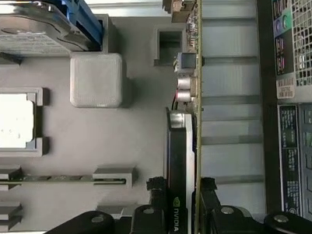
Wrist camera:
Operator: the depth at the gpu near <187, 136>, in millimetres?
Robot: Depth: 144 millimetres.
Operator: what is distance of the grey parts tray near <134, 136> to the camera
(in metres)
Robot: Roughly 0.306 metres from the viewpoint.
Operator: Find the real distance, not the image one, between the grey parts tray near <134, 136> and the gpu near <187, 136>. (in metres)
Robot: Best guess: 0.166 metres.
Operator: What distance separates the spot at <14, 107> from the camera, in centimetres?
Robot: Depth: 28.7 centimetres.
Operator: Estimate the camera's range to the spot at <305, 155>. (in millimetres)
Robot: Depth: 282 millimetres.
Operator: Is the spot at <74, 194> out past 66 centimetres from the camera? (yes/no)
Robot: No.
